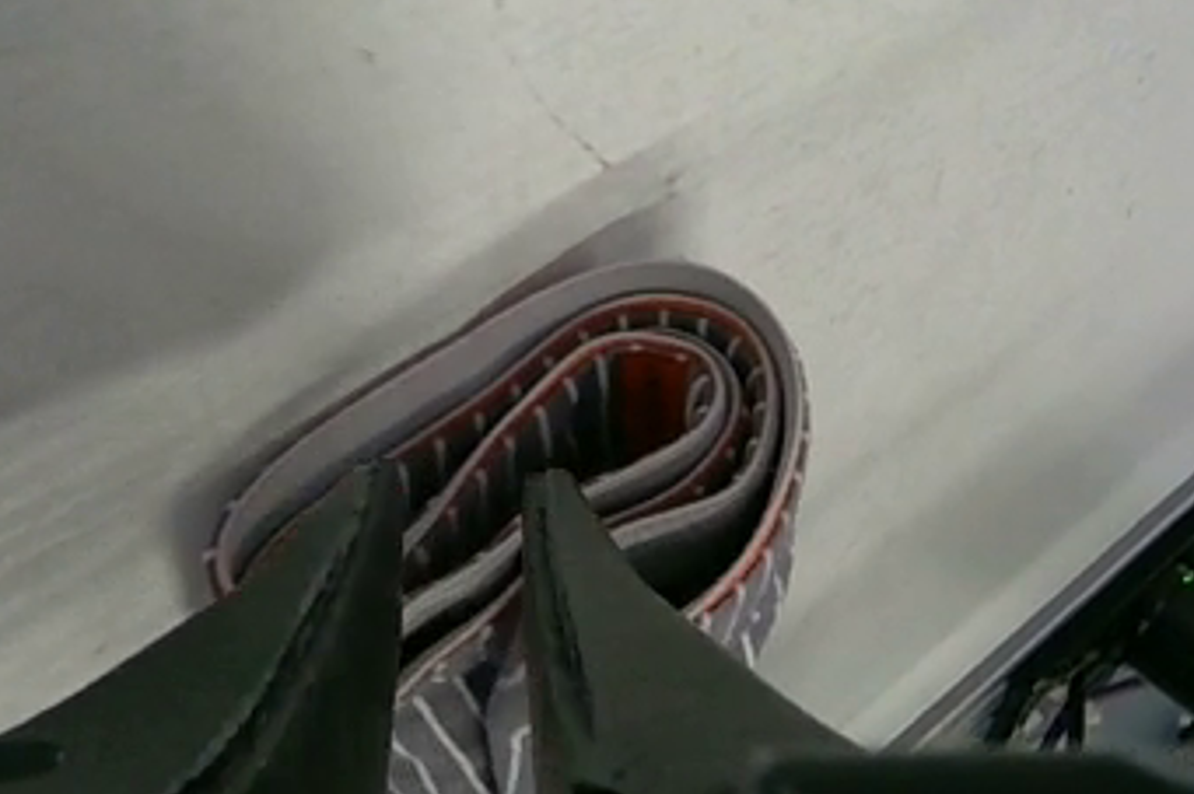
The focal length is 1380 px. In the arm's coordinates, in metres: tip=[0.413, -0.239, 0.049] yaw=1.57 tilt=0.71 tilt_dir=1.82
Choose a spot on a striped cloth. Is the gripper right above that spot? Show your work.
Striped cloth: pixel (642, 379)
Where the gripper would land: (307, 336)
Error right in the picture ≈ 0.043 m
Error up in the picture ≈ -0.021 m
Picture right, in the arm's axes = (cos(yaw), sin(yaw)) = (cos(1.57), sin(1.57)) = (0.001, 1.000)
Picture up, in the arm's axes = (-sin(yaw), cos(yaw)) = (-1.000, 0.001)
Move = error right × picture right + error up × picture up = 0.043 × (0.001, 1.000) + (-0.021) × (-1.000, 0.001) = (0.021, 0.043) m
New position = tip + move = (0.413, -0.239) + (0.021, 0.043) = (0.434, -0.196) m
Length of the move = √(0.021² + 0.043²) = 0.048 m
Lined up (within 0.02 m)? 0.048 ≥ 0.02, so no
